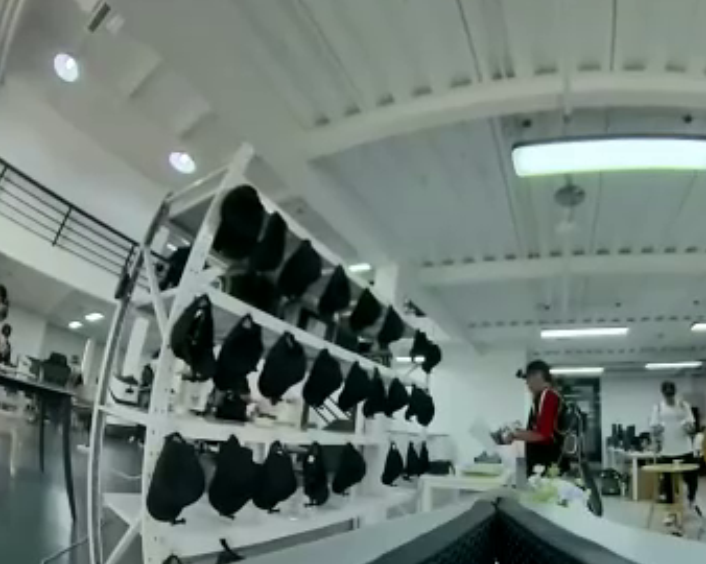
depth separation the point at (x=299, y=172) to the point at (x=404, y=270) = 3.2 ft
estimated 3D distance, the point at (x=366, y=113) to the point at (x=535, y=193) = 4.4 ft
the point at (x=366, y=113) distance from viewpoint = 6.5 ft
estimated depth of the point at (x=535, y=193) = 7.1 ft
distance from camera to the point at (x=316, y=92) = 6.5 ft
est. distance the point at (x=404, y=270) to the point at (x=399, y=491) = 6.9 ft
distance from camera to the point at (x=318, y=329) = 5.4 ft
